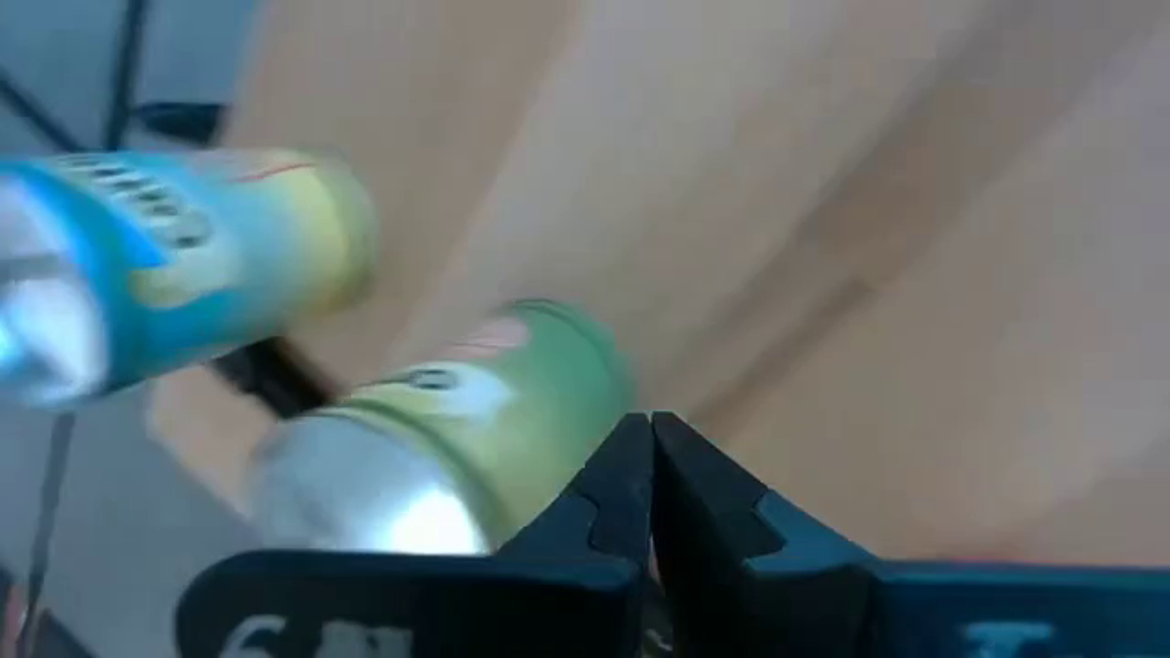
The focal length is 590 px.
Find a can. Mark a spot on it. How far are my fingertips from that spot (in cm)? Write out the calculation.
Where the fingertips would meet: at (644, 437), depth: about 11.0 cm
Can: at (176, 253), depth: about 15.6 cm
Ahead = object depth - fingertip depth = 15.6 - 11.0 = 4.6 cm
Right of the fingertips: about -12.0 cm
Down from the fingertips: about -4.1 cm
Straight-line distance = sqrt(ahead^2 + right^2 + down^2) = sqrt(4.6^2 + (-12.0)^2 + (-4.1)^2) = 13.5 cm
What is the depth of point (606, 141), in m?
0.185
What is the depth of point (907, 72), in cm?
15.2
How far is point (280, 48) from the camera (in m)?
0.220
